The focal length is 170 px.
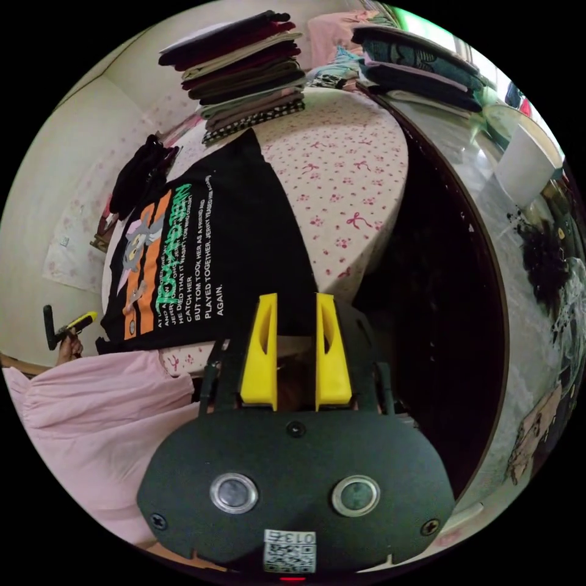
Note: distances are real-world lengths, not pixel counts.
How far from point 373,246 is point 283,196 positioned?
175 mm

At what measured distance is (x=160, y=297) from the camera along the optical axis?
30.4 cm

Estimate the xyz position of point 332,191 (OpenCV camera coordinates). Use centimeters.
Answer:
(6.4, -17.3, 24.7)

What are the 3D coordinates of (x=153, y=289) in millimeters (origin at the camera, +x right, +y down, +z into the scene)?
(-326, -19, 319)

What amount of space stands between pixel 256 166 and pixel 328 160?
160 mm

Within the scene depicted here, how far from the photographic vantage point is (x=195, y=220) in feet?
1.065

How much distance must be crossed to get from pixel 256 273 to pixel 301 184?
18.0 centimetres

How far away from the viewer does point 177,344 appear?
26.4cm

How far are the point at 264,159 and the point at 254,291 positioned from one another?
31.6 centimetres

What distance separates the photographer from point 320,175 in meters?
0.261

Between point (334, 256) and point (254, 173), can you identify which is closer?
point (334, 256)

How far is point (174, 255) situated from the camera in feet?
1.047

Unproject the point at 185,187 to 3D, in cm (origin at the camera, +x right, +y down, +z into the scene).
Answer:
(-31.7, -32.1, 38.3)

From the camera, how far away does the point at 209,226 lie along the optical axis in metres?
0.303

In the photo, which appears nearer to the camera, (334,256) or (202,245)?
(334,256)

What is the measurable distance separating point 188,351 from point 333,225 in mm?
316

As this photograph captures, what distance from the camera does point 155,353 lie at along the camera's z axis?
10.77 inches

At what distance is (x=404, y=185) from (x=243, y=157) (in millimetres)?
372

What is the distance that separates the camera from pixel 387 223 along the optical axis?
0.706ft

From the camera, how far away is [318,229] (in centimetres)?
23.8
